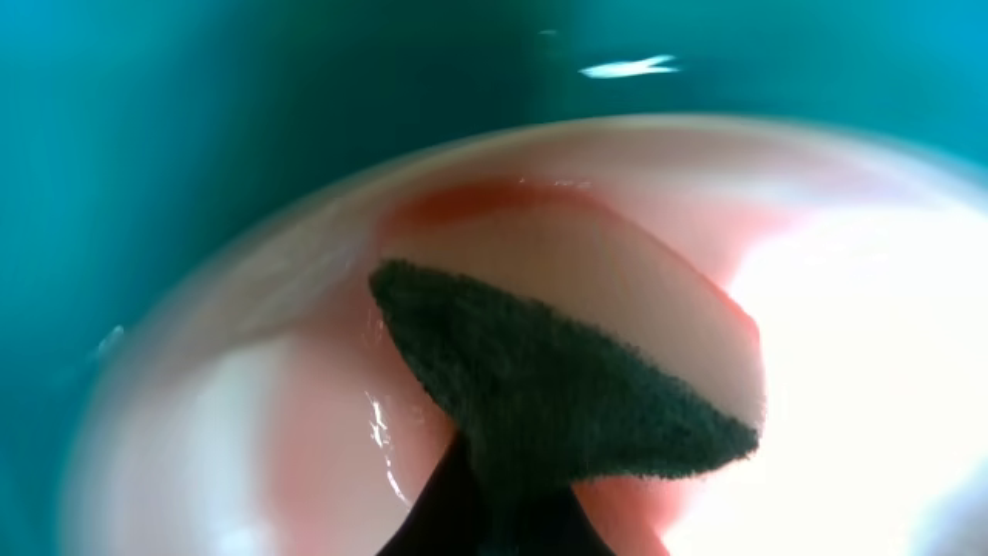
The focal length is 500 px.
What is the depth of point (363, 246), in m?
0.09
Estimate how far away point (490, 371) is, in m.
0.09
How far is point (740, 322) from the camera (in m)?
0.09
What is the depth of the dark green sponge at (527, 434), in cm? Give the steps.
Real span: about 3.2 cm
Endpoints: (496, 499), (582, 323)
Span in the image = sqrt((582 - 496)^2 + (499 - 323)^2) = 196 px
Depth = focal length * real span / span in the image = 500 * 3.2 / 196 = 8.2 cm
